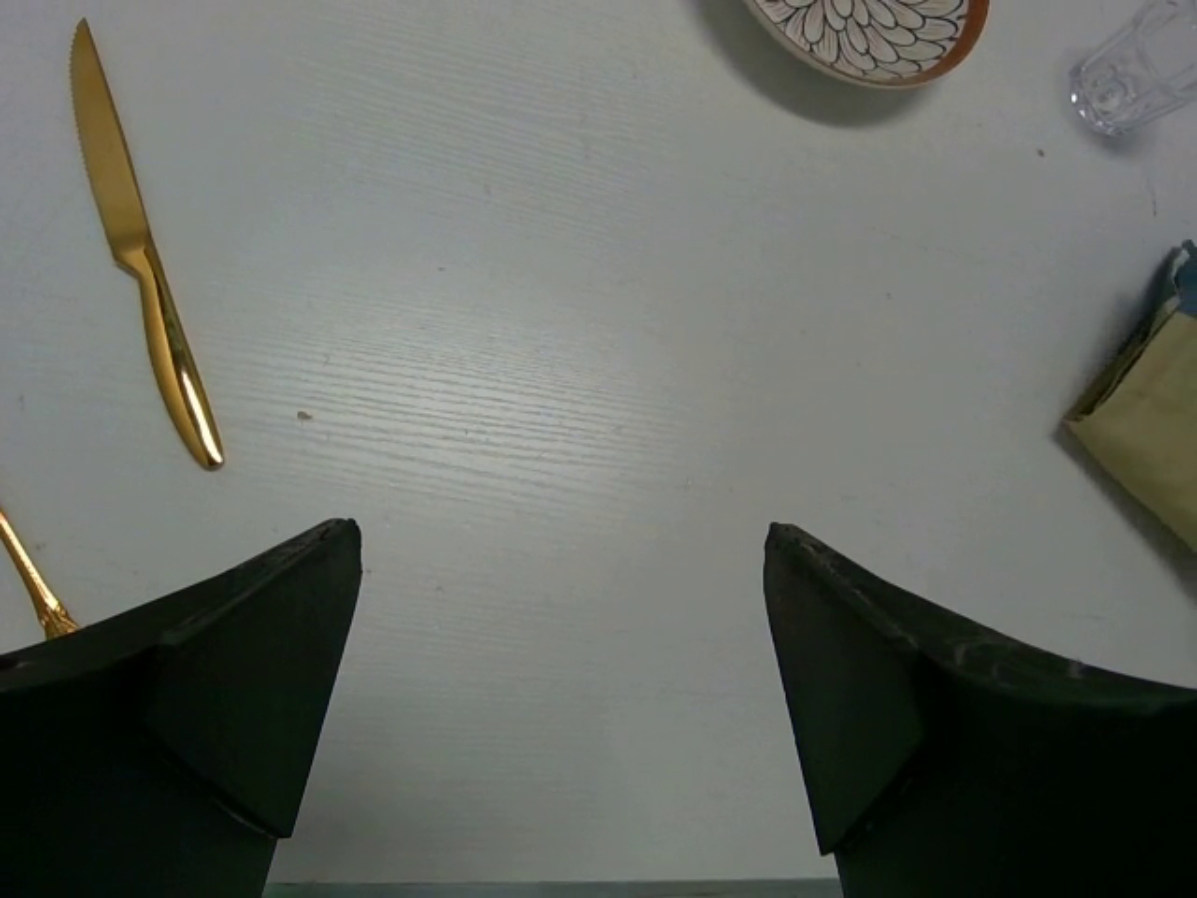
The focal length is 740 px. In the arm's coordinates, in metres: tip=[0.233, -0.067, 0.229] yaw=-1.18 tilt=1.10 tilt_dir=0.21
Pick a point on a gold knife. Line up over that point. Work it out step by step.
Gold knife: at (105, 154)
Spot straight below the gripper: (425, 570)
Gap right in the picture ≈ -0.154 m
Gap up in the picture ≈ 0.186 m
Picture right, in the arm's axes = (cos(yaw), sin(yaw)) = (cos(-1.18), sin(-1.18)) = (0.381, -0.925)
Picture up, in the arm's axes = (-sin(yaw), cos(yaw)) = (0.925, 0.381)
Move = gap right · picture right + gap up · picture up = -0.154 · (0.381, -0.925) + 0.186 · (0.925, 0.381) = (0.113, 0.213) m
New position = tip + move = (0.233, -0.067) + (0.113, 0.213) = (0.346, 0.146) m
Length of the move = √(0.113² + 0.213²) = 0.241 m
Already lined up (within 0.02 m)? 0.241 ≥ 0.02, so no
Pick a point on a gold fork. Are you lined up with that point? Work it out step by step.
Gold fork: at (43, 597)
Spot straight below the gripper: (425, 570)
Gap right in the picture ≈ -0.157 m
Gap up in the picture ≈ -0.014 m
Picture right, in the arm's axes = (cos(yaw), sin(yaw)) = (cos(-1.18), sin(-1.18)) = (0.381, -0.925)
Picture up, in the arm's axes = (-sin(yaw), cos(yaw)) = (0.925, 0.381)
Move = gap right · picture right + gap up · picture up = -0.157 · (0.381, -0.925) + (-0.014) · (0.925, 0.381) = (-0.073, 0.140) m
New position = tip + move = (0.233, -0.067) + (-0.073, 0.140) = (0.160, 0.073) m
Length of the move = √((-0.073)² + 0.140²) = 0.158 m
Lined up (within 0.02 m)? 0.158 ≥ 0.02, so no
